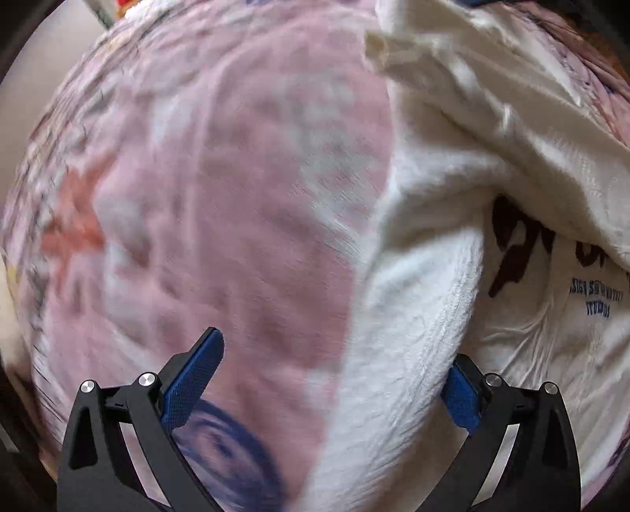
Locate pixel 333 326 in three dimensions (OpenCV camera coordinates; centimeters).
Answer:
(0.7, 2.6, 9.4)

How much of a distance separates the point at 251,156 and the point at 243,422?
132 millimetres

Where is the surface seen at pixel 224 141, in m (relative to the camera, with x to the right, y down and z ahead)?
(-0.053, -0.068, 0.119)

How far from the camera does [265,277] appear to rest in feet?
0.33

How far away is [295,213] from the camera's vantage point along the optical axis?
105 millimetres

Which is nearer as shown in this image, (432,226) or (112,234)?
(432,226)

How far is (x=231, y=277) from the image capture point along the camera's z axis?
0.339ft

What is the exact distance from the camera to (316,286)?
9.7 centimetres

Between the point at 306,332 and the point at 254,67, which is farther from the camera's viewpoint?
the point at 254,67

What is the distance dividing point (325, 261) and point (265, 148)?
68 mm

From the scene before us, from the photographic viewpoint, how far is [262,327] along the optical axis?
97mm

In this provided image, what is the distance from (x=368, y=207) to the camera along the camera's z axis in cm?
10.2

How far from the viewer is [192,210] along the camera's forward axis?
11.0 cm

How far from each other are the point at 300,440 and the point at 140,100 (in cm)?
27.9

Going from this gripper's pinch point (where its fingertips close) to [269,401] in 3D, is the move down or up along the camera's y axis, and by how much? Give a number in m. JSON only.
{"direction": "down", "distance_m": 0.025}

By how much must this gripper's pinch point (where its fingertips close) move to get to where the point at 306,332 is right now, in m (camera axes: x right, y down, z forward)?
(-0.004, -0.006, -0.036)

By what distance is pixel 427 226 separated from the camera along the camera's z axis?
0.09 meters

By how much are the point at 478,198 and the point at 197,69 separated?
219 millimetres

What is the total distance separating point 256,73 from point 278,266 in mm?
136

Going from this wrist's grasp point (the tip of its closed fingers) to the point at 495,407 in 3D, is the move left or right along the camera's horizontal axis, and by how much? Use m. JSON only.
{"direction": "right", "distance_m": 0.054}

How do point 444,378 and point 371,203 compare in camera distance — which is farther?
point 371,203

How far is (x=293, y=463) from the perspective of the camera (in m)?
0.08

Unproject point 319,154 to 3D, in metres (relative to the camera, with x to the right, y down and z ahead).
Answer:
(0.001, -0.052, 0.110)

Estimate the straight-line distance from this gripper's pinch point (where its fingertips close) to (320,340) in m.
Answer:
0.04

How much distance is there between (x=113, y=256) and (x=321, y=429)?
0.15m
